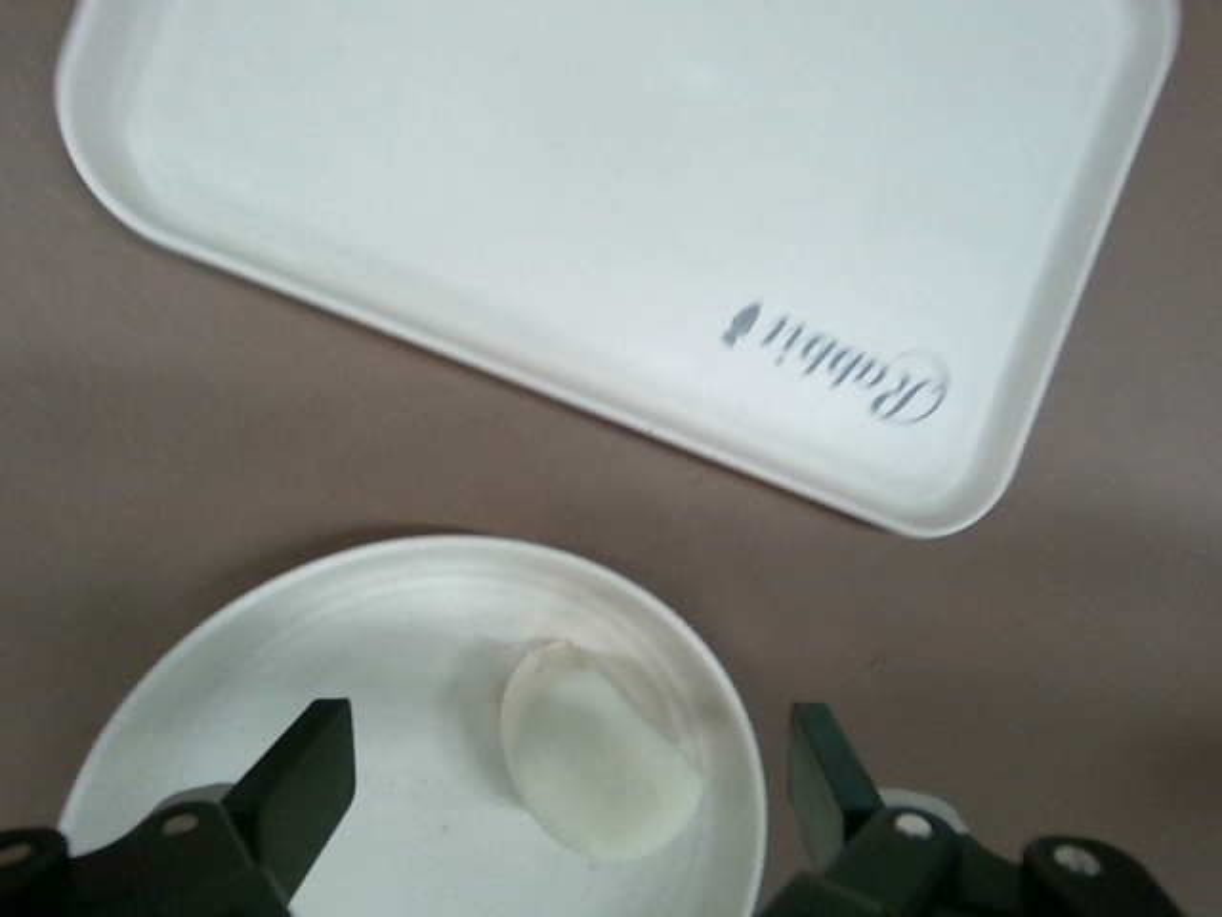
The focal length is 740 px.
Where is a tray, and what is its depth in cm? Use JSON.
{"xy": [783, 237], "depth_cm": 24.6}
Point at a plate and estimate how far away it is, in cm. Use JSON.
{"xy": [413, 629], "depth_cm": 21.4}
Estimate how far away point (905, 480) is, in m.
0.271
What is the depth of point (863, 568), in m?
0.269
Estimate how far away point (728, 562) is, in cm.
25.4
